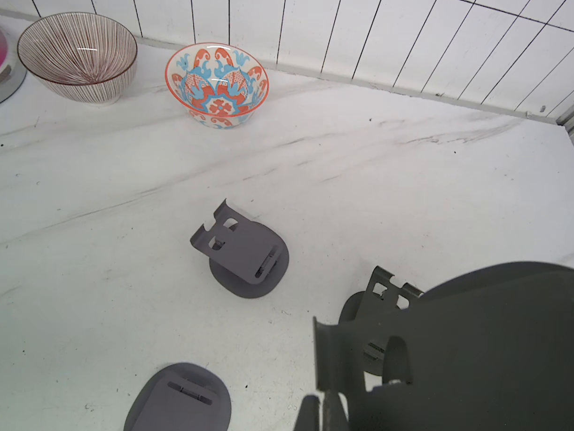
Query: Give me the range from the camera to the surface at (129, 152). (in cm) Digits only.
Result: 38.7
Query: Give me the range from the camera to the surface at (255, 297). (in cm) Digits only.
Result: 33.4
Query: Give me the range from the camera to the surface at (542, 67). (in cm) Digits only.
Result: 50.9
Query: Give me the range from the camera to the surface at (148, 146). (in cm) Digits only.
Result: 39.6
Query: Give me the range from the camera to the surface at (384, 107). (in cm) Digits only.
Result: 50.8
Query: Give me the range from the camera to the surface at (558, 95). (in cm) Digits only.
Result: 54.9
